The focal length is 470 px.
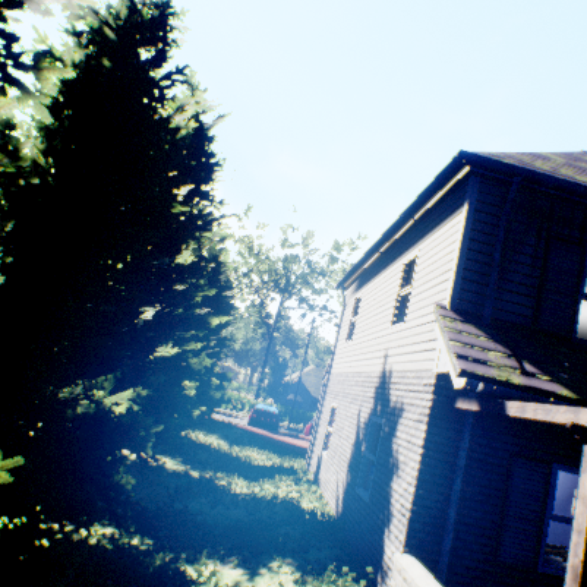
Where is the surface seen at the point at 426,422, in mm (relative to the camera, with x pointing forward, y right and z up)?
(6894, 2006, -1957)

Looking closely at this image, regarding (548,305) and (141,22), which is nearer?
(548,305)

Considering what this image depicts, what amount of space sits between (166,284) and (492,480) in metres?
10.9

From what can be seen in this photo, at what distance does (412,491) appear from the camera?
6751 millimetres

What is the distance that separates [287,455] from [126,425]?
1085cm

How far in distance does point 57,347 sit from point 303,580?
6074mm

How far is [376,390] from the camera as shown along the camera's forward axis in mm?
10029

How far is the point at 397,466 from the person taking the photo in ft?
25.0

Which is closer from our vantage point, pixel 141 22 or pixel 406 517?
pixel 406 517

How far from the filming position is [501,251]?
7.35 metres

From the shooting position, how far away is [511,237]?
754cm

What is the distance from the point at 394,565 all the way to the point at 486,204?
5732mm

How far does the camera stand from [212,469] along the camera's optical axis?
1490cm

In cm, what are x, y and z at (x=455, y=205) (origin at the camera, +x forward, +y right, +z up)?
(811, 282, 149)

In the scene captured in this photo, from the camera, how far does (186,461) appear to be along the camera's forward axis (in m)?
15.5

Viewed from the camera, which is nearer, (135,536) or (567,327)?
(567,327)

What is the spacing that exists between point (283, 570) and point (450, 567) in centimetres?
266

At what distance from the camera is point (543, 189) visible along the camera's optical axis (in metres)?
7.56

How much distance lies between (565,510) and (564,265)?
357 inches

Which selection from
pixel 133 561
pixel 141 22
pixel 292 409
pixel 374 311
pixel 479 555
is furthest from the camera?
pixel 292 409

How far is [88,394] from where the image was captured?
930cm

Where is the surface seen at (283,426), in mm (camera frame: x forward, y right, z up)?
(47807, -1020, -13913)

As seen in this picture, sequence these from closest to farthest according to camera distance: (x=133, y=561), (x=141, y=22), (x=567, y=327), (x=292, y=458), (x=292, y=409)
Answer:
(x=567, y=327) → (x=133, y=561) → (x=141, y=22) → (x=292, y=458) → (x=292, y=409)
